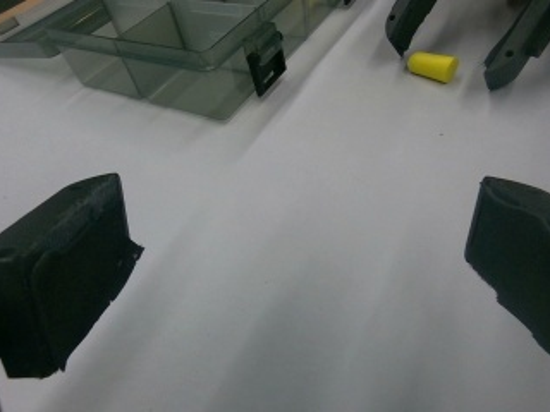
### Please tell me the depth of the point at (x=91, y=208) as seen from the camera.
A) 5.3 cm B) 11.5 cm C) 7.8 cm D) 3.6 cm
C) 7.8 cm

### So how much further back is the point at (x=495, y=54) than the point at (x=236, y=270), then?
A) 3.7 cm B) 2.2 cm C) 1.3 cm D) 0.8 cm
A) 3.7 cm

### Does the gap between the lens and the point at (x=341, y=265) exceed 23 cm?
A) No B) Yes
A) No

